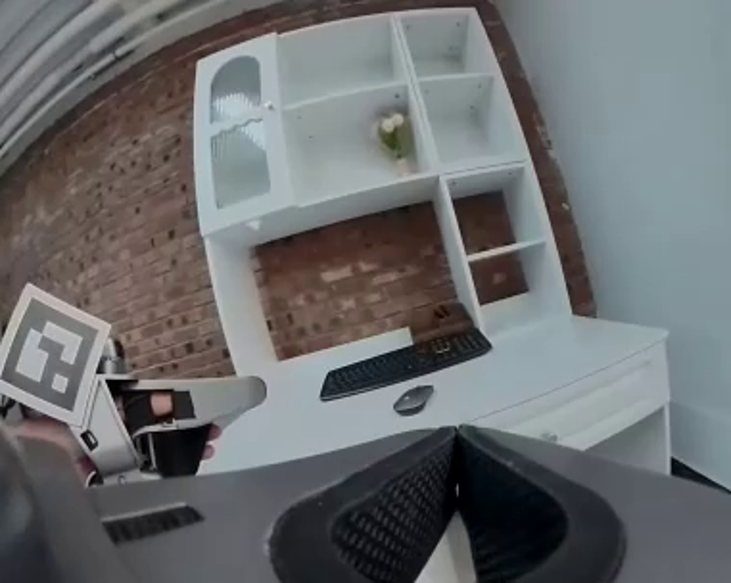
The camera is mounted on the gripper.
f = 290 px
If I'm looking through this camera, how far away is the mouse at <411, 399>? [millimetres] Digits only. 503
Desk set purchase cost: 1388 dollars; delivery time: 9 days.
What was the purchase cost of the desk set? 1388 dollars
Tell me how far into the scene the spot at pixel <480, 211> sits, measured from the camera. [millimetres] Digits only. 1055
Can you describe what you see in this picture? A white desk with a shelved hutch stands against a brick wall, holding a keyboard, a mouse and some white flowers, with a gripper in the foreground and a hand holding a device with a square black-and-white marker at the left.
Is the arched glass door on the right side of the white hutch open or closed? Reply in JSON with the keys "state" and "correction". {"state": "closed", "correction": "The arched glass door is on the left side of the hutch, not the right."}
Camera distance of the spot at pixel <446, 409>? [millimetres] Digits only. 482
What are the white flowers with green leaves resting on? A shelf of the white hutch
